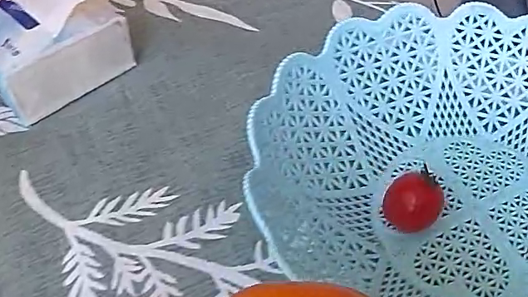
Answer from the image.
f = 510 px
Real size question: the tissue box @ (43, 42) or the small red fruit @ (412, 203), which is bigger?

The tissue box.

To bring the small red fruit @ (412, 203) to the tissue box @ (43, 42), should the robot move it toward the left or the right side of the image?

Left.

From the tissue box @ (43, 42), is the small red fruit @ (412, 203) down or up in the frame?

Down.

